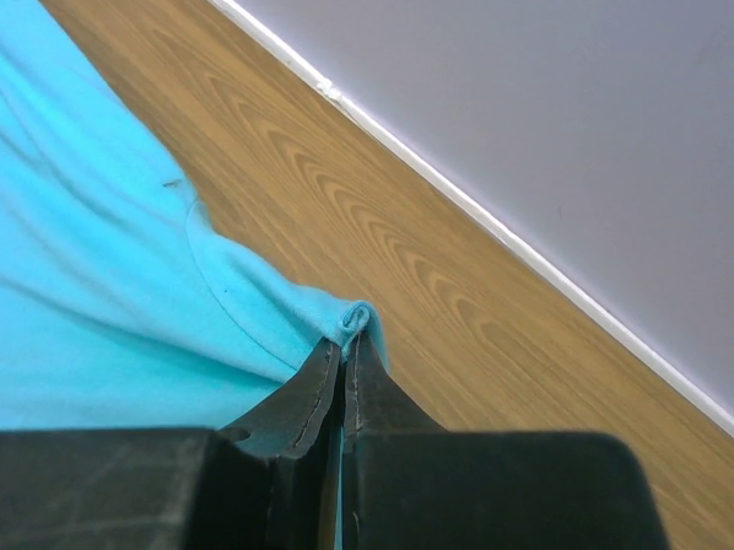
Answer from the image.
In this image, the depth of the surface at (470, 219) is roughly 37.8 centimetres.
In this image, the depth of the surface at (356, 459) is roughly 3.2 centimetres.
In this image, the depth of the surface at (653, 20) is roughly 23.1 centimetres.
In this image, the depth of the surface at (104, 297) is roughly 29.1 centimetres.
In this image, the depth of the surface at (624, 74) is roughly 25.5 centimetres.
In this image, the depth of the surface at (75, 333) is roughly 29.0 centimetres.
